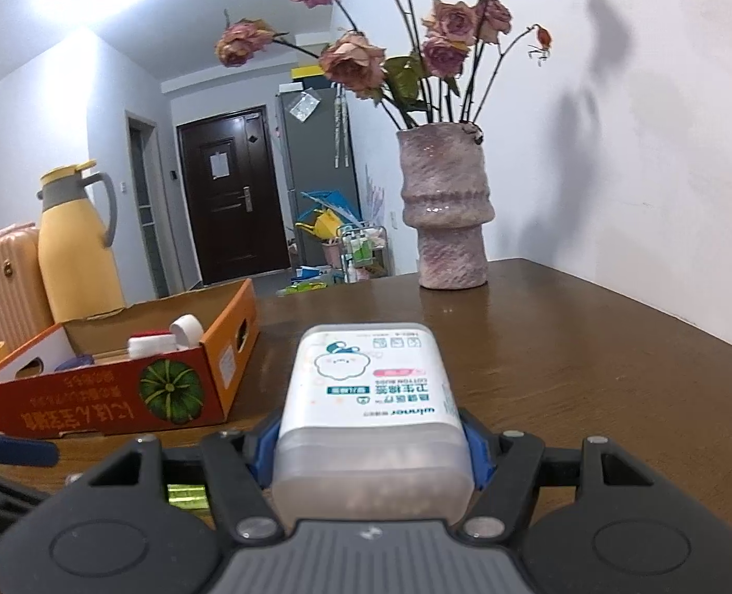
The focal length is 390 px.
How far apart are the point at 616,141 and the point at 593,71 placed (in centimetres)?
11.0

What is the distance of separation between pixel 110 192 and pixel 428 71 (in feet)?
1.698

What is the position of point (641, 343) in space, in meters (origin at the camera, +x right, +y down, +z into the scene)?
(0.276, 0.042, 0.316)

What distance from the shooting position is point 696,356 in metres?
0.266

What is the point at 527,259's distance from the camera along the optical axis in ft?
2.301

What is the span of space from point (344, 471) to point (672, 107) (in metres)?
0.479

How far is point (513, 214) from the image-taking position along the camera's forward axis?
0.749m

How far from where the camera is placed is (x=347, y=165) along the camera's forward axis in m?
3.015

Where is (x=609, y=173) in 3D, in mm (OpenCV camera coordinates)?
(334, -178, 439)

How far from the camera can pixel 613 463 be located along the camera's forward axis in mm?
72

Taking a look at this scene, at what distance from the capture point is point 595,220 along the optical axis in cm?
49.6

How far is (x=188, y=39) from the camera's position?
9.536 ft

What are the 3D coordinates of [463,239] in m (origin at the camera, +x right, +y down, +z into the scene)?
(0.141, -0.084, 0.544)

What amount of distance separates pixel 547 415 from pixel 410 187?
38.9 cm

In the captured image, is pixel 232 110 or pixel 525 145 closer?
pixel 525 145

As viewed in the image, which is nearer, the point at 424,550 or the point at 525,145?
the point at 424,550

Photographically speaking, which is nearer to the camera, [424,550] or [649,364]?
[424,550]

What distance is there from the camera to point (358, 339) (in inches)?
5.80

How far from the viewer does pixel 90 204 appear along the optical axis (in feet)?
1.706

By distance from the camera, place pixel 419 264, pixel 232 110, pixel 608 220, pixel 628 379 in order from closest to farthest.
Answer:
pixel 628 379
pixel 608 220
pixel 419 264
pixel 232 110

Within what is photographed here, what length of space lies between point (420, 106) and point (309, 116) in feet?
8.931

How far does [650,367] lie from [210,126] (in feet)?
16.673

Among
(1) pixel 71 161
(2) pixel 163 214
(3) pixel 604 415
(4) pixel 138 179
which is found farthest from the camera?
(2) pixel 163 214
